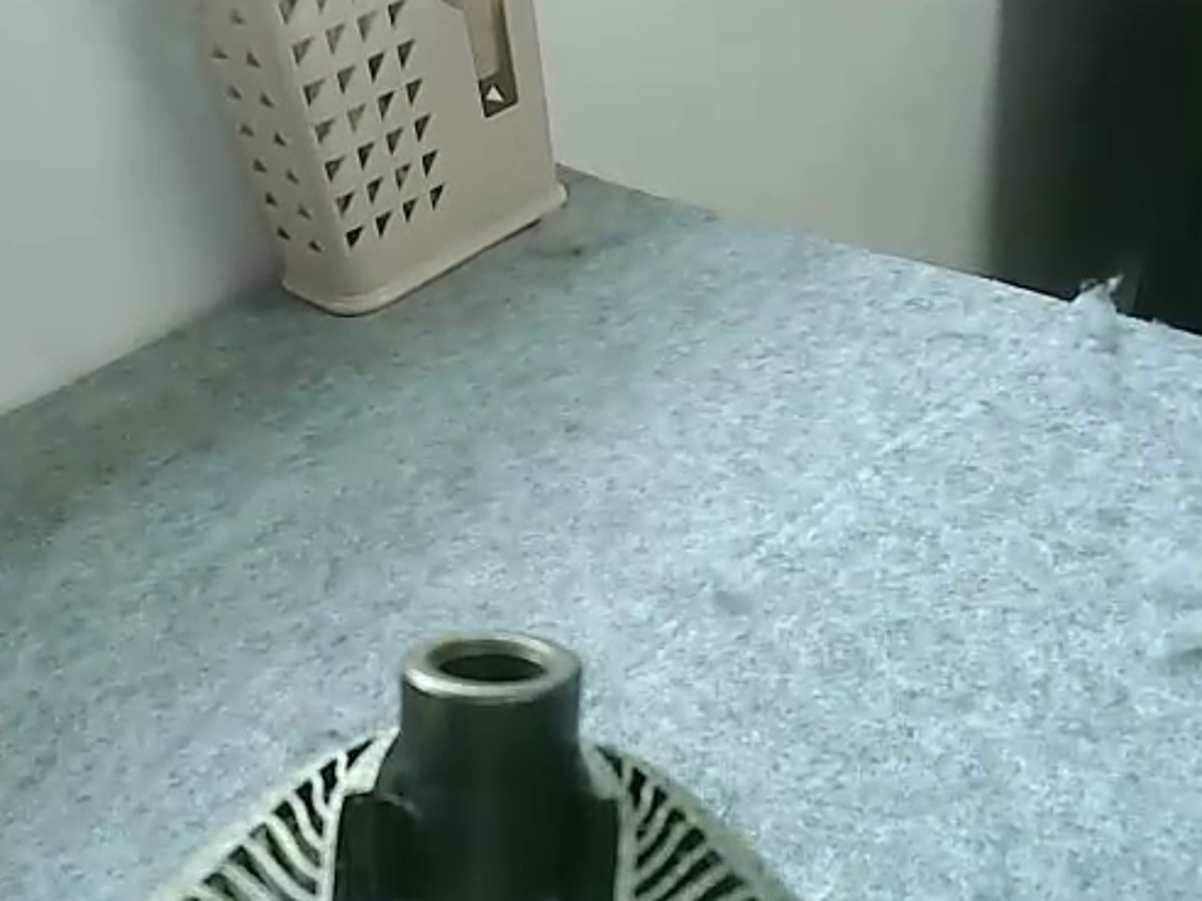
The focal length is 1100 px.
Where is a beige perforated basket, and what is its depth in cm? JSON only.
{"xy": [382, 86], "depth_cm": 46.2}
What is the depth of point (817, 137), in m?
0.83
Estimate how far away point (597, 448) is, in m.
0.40
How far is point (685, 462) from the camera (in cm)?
38.6
